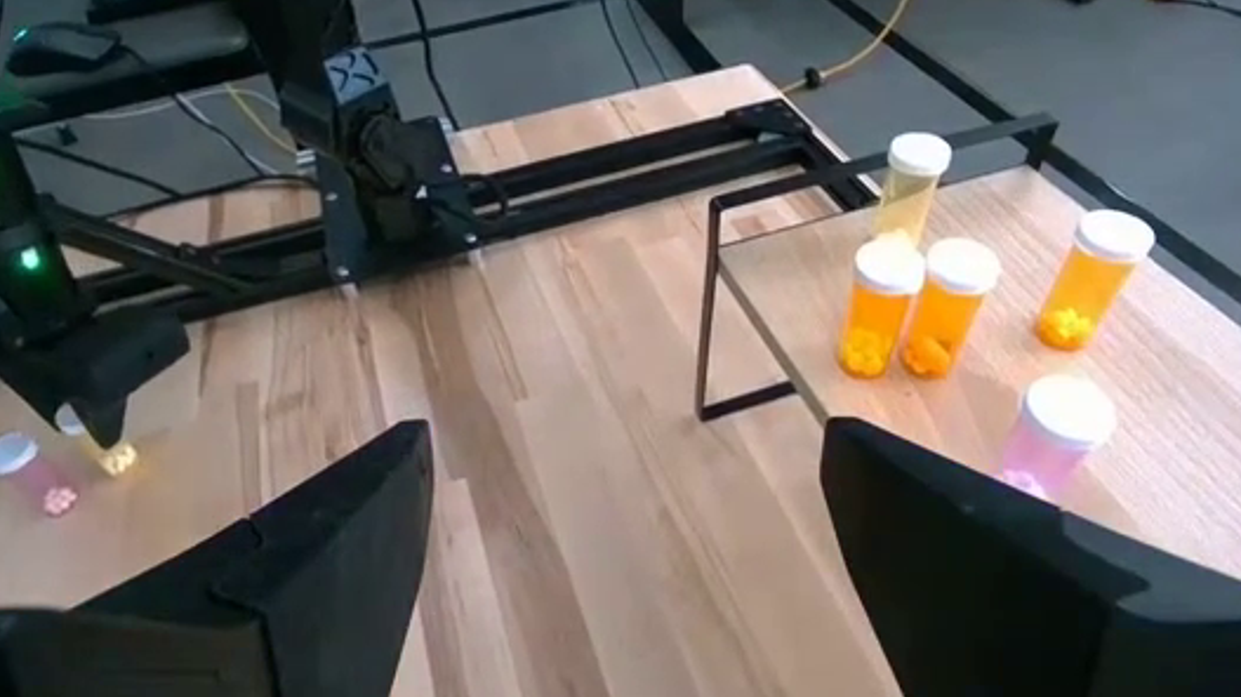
Between the yellow medicine bottle at <888, 260> and the white cap at <1112, 234>, how far is it?
(A) 25.7cm
(B) 9.3cm
(C) 5.6cm
(D) 15.5cm
Answer: (B) 9.3cm
Along the viewing direction, how far away is the white cap at <1112, 234>?
(A) 107.5cm
(B) 30.7cm
(C) 16.4cm
(D) 57.5cm
Answer: (B) 30.7cm
How much is the width of the yellow medicine bottle at <888, 260>?
Answer: 2.3cm
Depth of the yellow medicine bottle at <888, 260> from the viewer?
(A) 15.7cm
(B) 30.5cm
Answer: (B) 30.5cm
